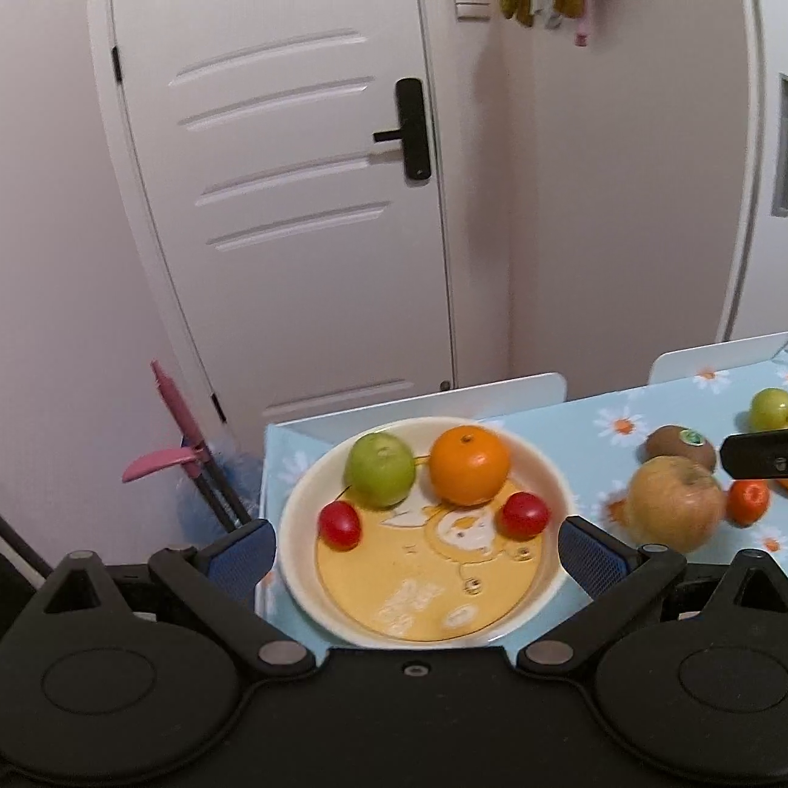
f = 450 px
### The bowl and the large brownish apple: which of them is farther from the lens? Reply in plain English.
Between the large brownish apple and the bowl, the one that lies farther from the camera is the bowl.

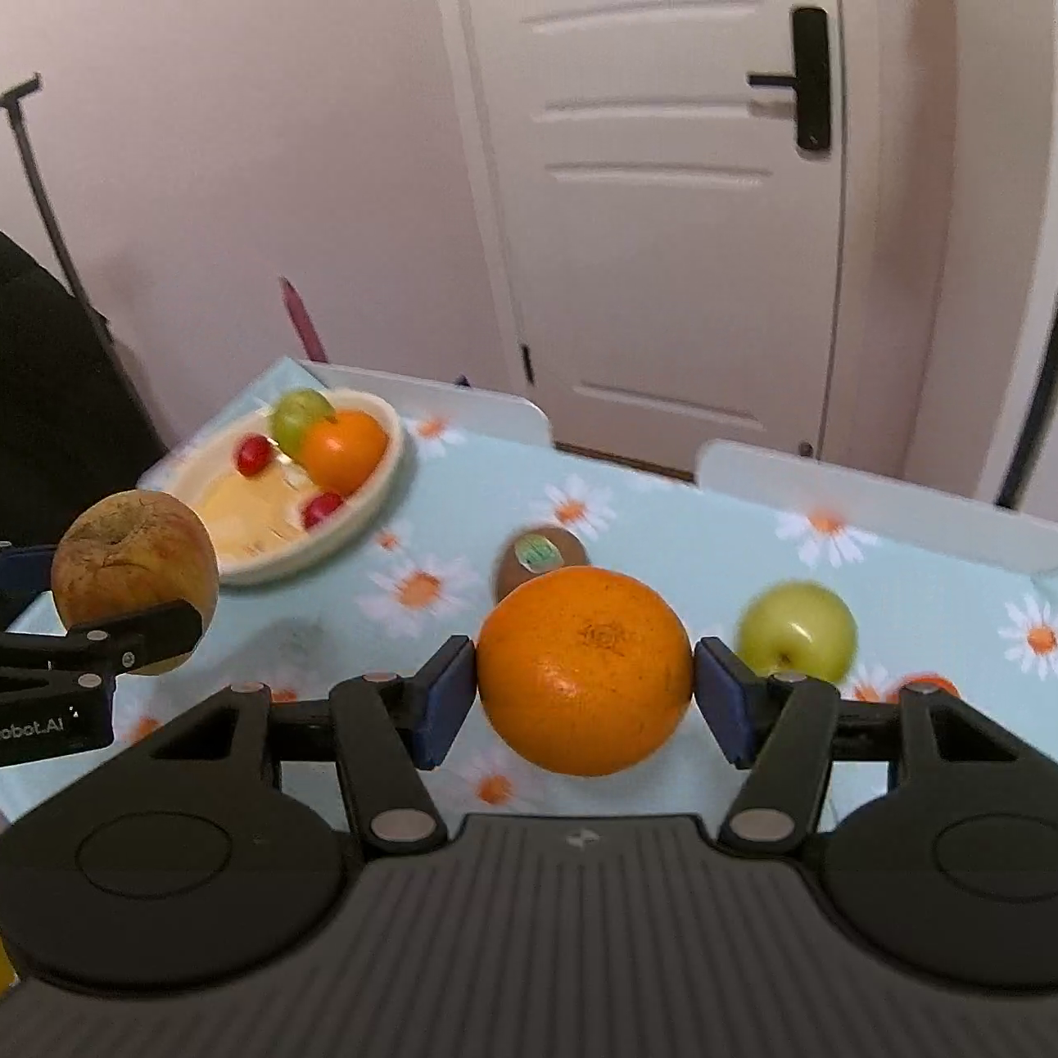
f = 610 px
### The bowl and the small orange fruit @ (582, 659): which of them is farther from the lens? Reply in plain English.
Between the small orange fruit @ (582, 659) and the bowl, the one that lies farther from the camera is the bowl.

